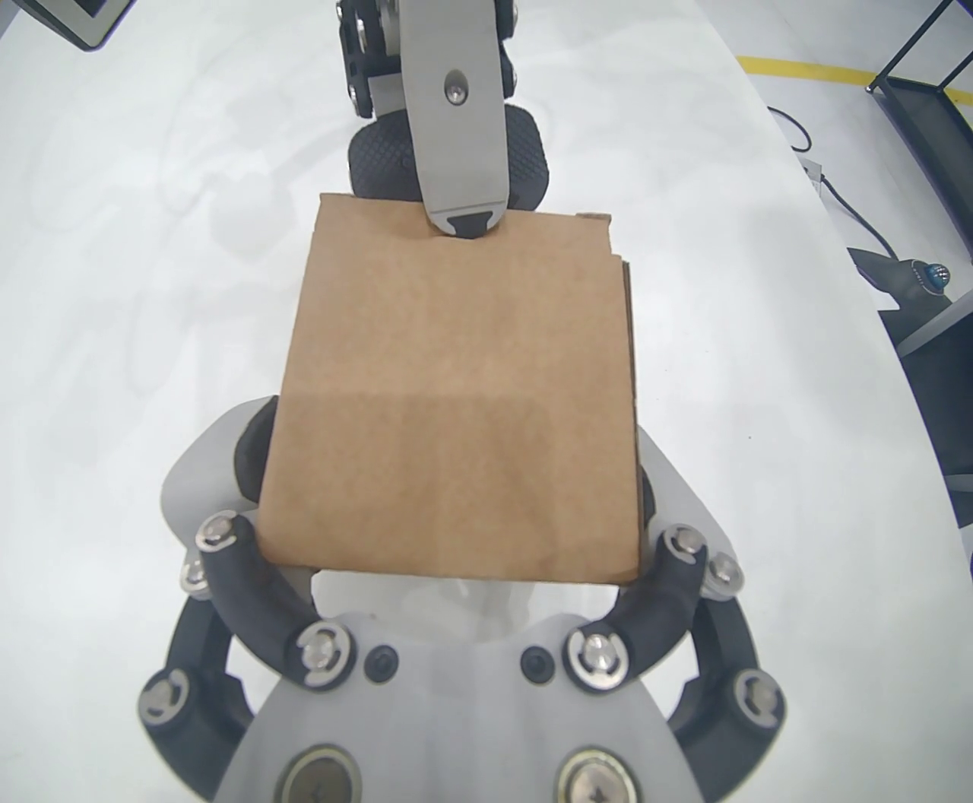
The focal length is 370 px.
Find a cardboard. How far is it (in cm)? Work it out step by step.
Location: (454, 427)
Opposite edges: (284, 378), (634, 405)
Size in the image = √((634 − 284)² + (405 − 378)²) = 351 px
Actual size ≈ 8.1 cm
Depth = focal length × actual size ÷ size in the image = 370 × 8.1 ÷ 351 = 8.5 cm
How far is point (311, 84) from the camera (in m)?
0.216
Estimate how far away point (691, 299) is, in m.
0.193
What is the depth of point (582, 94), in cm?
23.4
